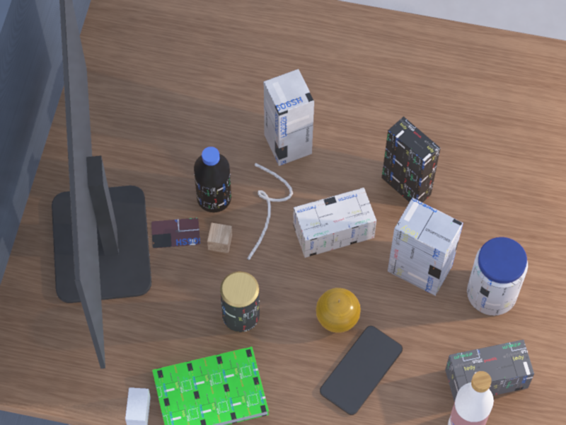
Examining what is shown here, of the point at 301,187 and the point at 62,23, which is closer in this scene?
the point at 62,23

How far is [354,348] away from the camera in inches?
104.15

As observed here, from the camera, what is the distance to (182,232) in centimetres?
275.1

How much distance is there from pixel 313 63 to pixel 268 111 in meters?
0.232

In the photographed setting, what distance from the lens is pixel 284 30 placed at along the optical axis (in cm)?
294.5

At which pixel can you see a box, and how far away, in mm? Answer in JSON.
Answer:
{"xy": [409, 161], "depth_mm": 2658}

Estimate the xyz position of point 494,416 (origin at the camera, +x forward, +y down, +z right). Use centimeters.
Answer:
(260.0, 34.9, 36.3)

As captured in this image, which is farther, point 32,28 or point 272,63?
point 272,63

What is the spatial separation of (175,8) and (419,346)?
0.835 metres

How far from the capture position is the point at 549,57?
2.920 m

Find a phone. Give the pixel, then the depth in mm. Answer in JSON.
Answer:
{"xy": [361, 370], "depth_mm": 2628}

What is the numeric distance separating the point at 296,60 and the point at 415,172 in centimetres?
38.9

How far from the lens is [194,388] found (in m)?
2.599

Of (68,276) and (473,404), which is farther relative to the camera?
(68,276)

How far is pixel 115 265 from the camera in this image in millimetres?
2711

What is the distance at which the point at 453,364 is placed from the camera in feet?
8.412

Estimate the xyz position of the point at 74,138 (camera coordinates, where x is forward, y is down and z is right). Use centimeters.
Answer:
(231.9, -11.3, -31.8)

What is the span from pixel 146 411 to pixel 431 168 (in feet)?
2.139

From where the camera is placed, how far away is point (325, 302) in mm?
2621
